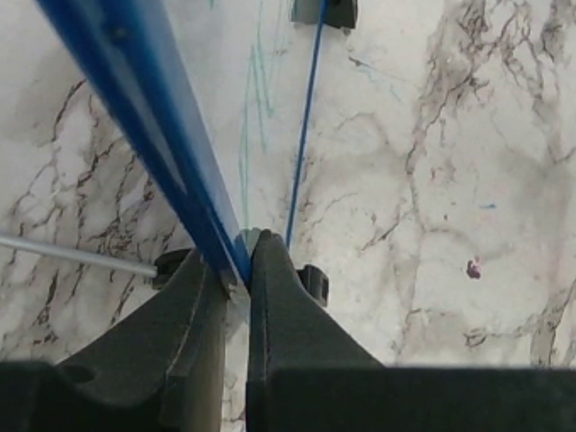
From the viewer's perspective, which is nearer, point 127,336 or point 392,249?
point 127,336

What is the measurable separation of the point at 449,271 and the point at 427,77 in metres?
0.103

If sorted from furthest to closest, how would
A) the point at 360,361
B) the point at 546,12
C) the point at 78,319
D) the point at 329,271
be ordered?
the point at 546,12
the point at 329,271
the point at 78,319
the point at 360,361

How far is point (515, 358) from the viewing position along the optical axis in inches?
13.37

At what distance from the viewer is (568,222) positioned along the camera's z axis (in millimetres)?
370

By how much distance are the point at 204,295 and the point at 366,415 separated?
7.5 centimetres

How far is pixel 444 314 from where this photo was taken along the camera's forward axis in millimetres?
328

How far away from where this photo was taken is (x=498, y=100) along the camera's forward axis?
0.368 metres

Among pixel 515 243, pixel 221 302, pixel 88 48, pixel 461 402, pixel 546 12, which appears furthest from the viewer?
pixel 546 12

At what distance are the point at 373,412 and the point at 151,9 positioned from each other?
4.4 cm

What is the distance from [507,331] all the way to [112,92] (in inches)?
12.34

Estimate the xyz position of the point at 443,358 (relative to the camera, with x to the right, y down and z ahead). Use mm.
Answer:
(74, 67, 323)

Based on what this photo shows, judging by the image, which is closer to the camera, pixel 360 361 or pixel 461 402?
pixel 461 402

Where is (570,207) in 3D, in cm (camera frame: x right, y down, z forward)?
(15.7, -0.5, 37.2)

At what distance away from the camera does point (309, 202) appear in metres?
0.310

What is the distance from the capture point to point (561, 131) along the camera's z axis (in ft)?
1.251

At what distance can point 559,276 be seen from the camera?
36.0 cm

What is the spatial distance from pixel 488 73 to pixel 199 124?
31.9 centimetres

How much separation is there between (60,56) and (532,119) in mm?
255

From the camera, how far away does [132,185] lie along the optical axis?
280 mm

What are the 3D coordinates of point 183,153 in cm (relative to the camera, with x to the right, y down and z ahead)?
(-1.2, -0.7, 7.5)

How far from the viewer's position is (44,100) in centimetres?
27.2

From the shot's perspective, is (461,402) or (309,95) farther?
(309,95)
